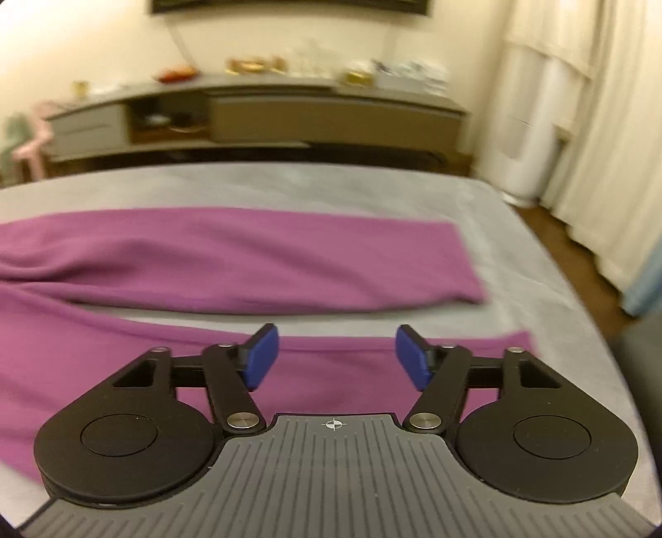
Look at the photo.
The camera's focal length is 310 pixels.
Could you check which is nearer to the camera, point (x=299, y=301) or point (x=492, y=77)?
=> point (x=299, y=301)
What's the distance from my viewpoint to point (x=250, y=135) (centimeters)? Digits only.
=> 122
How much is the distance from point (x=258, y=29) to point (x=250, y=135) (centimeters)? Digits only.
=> 62
